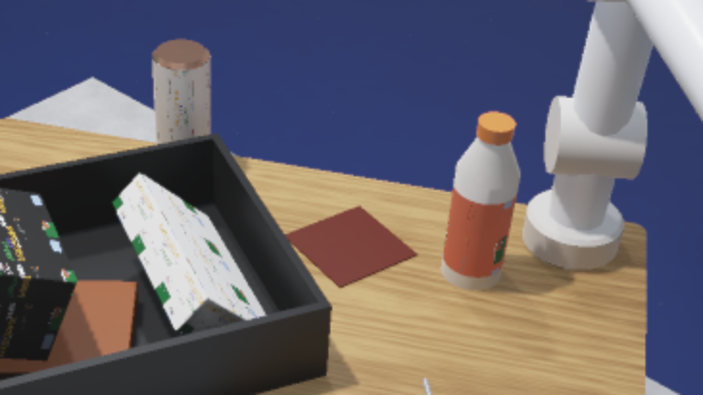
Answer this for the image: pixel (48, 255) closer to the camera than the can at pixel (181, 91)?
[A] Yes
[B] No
A
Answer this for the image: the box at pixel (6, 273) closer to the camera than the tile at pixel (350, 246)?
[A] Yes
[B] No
A
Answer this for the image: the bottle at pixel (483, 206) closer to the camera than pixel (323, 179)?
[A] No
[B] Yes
B
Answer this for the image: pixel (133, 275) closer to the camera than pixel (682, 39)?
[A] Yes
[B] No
B
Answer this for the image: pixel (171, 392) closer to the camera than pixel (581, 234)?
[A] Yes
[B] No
A
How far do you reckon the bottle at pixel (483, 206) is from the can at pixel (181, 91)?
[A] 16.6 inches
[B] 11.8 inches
B
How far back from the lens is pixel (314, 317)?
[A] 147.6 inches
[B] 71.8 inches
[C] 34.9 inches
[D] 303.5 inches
C
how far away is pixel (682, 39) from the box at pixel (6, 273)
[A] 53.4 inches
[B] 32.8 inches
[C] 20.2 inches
C
